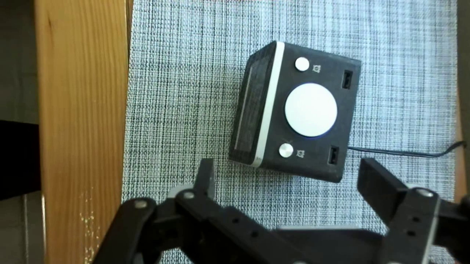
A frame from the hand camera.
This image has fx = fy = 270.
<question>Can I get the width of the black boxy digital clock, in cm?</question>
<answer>10.0 cm</answer>
